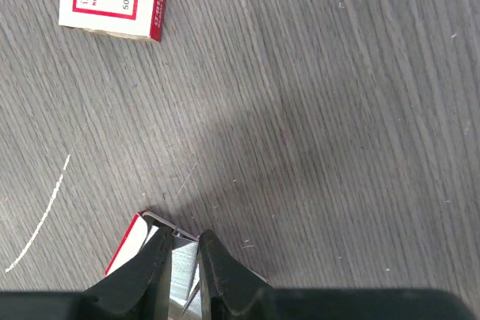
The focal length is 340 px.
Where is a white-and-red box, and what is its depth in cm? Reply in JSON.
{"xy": [128, 19], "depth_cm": 13.3}
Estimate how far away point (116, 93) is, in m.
0.153
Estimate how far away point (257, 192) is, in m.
0.154
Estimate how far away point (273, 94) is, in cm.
14.2
